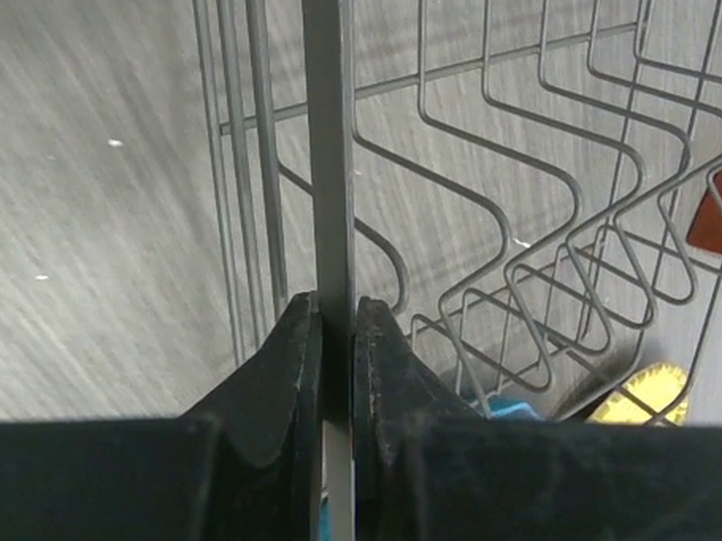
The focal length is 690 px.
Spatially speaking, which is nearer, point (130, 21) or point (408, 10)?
point (130, 21)

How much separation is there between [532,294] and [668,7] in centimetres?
16.3

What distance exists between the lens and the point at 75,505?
0.033 m

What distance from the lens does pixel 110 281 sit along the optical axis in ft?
0.706

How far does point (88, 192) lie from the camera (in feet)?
0.652

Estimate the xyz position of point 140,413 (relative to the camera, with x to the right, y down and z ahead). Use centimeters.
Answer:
(-7.9, 5.1, 24.5)

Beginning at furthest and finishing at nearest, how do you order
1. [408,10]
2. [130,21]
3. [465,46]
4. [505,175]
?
1. [505,175]
2. [465,46]
3. [408,10]
4. [130,21]

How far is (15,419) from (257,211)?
0.102 meters

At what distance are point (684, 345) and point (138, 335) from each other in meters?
0.446

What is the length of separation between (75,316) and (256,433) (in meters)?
0.155

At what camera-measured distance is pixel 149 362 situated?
0.238m

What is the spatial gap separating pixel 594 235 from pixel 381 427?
0.334 m

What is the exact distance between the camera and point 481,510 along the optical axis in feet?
0.109

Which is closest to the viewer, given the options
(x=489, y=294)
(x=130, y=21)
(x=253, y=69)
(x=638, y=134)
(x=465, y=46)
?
(x=130, y=21)

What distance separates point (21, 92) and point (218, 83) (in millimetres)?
58

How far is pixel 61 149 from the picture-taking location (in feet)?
0.619

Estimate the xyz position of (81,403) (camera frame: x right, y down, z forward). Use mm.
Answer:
(-93, 44, 228)

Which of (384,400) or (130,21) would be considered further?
(130,21)

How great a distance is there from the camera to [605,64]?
0.332 metres

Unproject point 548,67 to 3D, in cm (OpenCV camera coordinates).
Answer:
(8.4, -9.2, 30.6)

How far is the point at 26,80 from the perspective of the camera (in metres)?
0.175

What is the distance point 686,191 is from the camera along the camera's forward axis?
0.443m

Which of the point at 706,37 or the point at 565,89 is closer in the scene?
the point at 565,89
